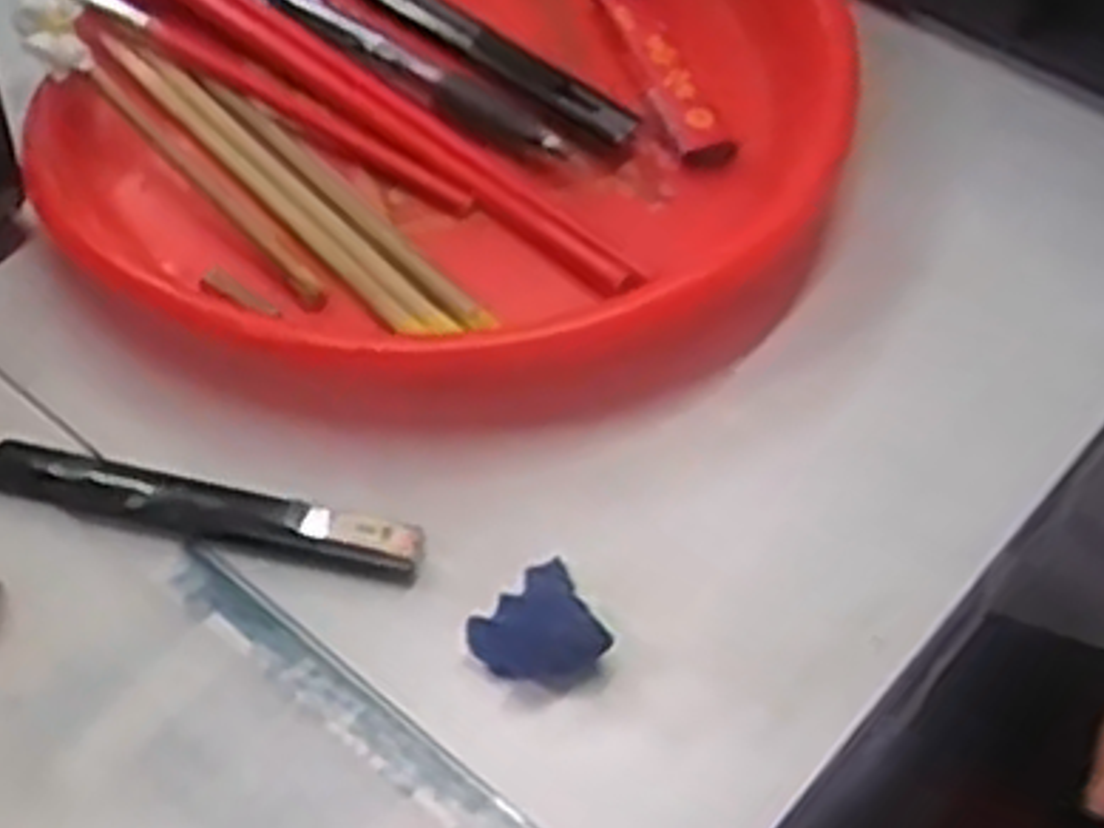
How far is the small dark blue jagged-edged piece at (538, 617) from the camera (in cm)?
40.0
